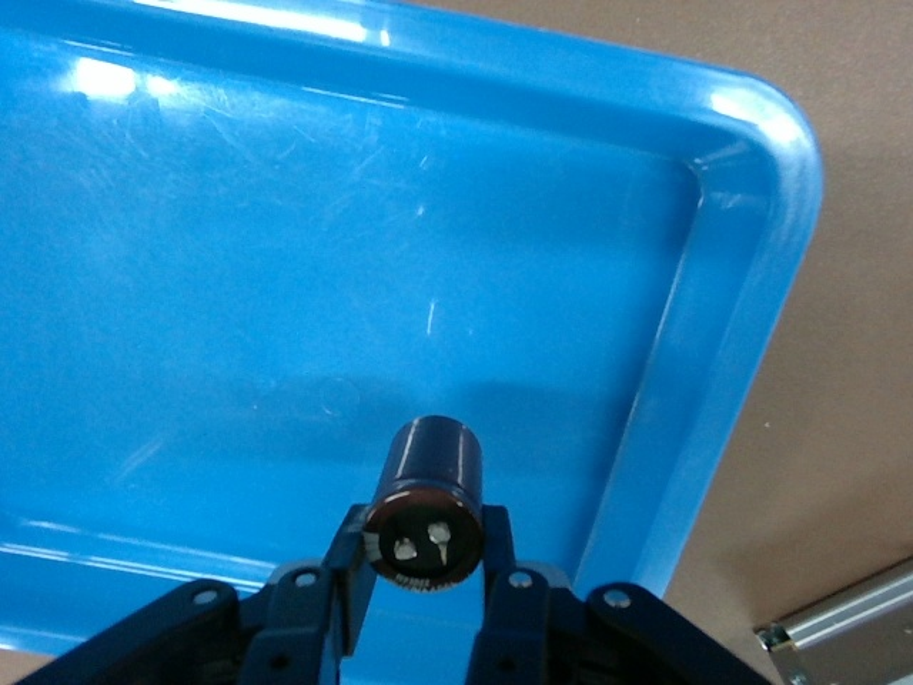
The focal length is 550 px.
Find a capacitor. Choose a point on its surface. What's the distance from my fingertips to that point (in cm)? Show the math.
Where the fingertips would meet: at (426, 557), depth ≈ 16.4 cm
Capacitor: at (422, 521), depth ≈ 13.2 cm
Forward = object depth - fingertip depth = 13.2 - 16.4 = -3.2 cm
Right of the fingertips ≈ 0.1 cm
Down from the fingertips ≈ -2.1 cm
Straight-line distance = √(forward² + right² + down²) = √((-3.2)² + 0.1² + (-2.1)²) = 3.8 cm
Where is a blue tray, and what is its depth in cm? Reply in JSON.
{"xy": [303, 227], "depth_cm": 19.4}
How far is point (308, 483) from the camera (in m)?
0.233
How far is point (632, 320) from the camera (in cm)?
20.4
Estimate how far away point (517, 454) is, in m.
0.226
